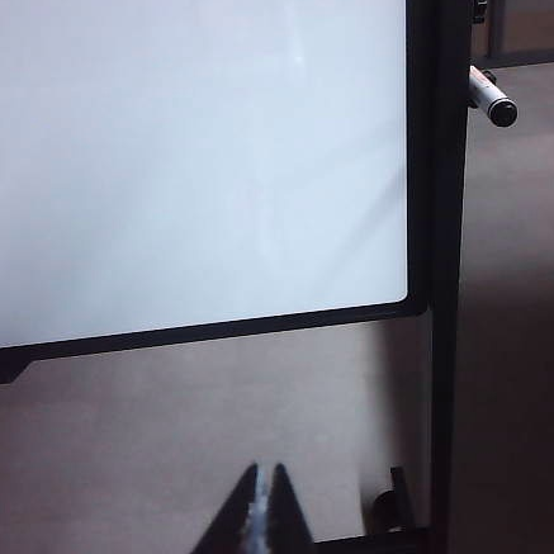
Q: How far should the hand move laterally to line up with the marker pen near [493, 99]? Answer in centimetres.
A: right: 11 centimetres
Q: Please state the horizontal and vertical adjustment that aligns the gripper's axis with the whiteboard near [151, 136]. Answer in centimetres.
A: left: 11 centimetres, then down: 5 centimetres
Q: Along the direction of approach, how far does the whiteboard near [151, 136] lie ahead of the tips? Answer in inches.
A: 12 inches
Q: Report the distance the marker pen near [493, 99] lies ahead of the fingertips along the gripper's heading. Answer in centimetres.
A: 29 centimetres
